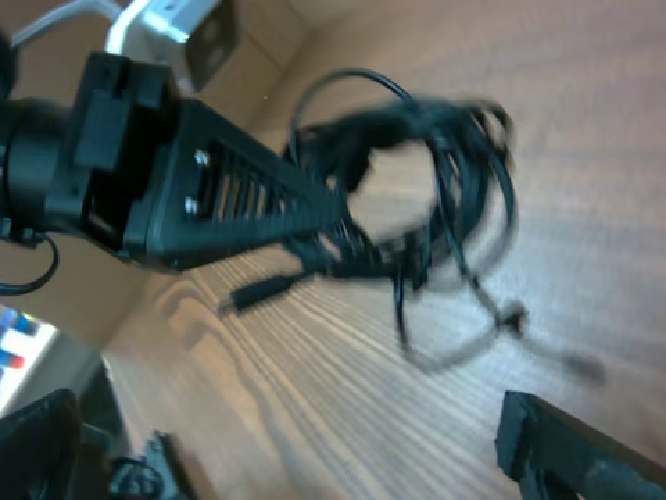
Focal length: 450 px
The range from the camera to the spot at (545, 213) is 0.330 m.
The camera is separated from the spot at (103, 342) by 0.819 m.
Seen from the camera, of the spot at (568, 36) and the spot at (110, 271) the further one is the spot at (110, 271).
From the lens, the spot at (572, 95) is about 0.371 m away.
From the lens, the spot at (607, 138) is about 0.329 m away.
